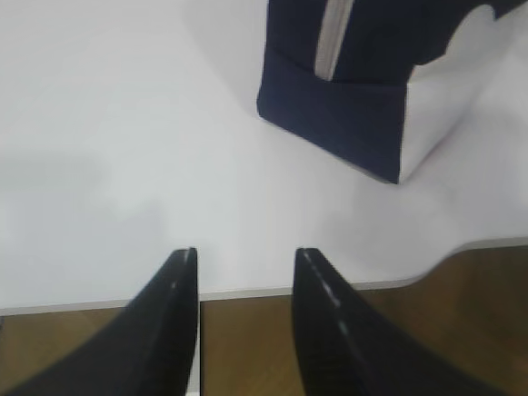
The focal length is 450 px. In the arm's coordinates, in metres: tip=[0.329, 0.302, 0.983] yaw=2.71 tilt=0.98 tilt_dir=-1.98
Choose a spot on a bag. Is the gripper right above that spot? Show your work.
Bag: pixel (347, 104)
Going straight down, the gripper lands at: (251, 393)
Gap right in the picture: about 0.063 m
Gap up in the picture: about 0.151 m
Picture right, in the arm's axes = (cos(yaw), sin(yaw)) = (cos(2.71), sin(2.71)) = (-0.908, 0.418)
Picture up, in the arm's axes = (-sin(yaw), cos(yaw)) = (-0.418, -0.908)
Move = gap right * picture right + gap up * picture up = 0.063 * (-0.908, 0.418) + 0.151 * (-0.418, -0.908) = (-0.120, -0.111) m
Goal = tip + move = (0.329, 0.302) + (-0.120, -0.111) = (0.209, 0.191) m
Length of the move = sqrt((-0.120)^2 + (-0.111)^2) = 0.163 m
Lined up (within 0.02 m)? 0.163 >= 0.02, so no
